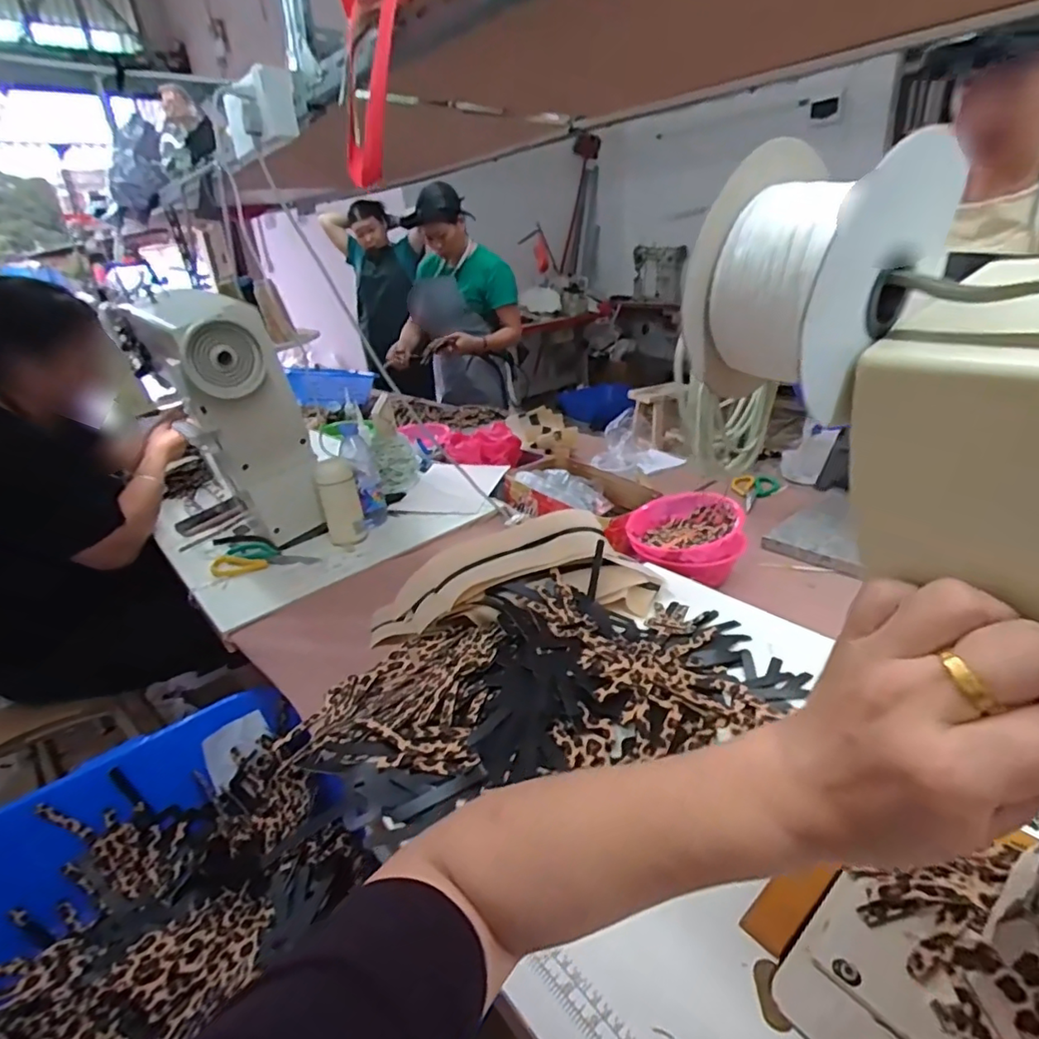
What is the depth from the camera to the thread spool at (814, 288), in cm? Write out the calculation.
Opposite edges: (812, 147), (812, 418)
Physical span across the view: about 9.8 cm
Apparent span = 418 - 147 = 271 px
Focal length: about 590 px
Depth = focal length * physical span / apparent span = 590 * 9.8 / 271 = 21.3 cm
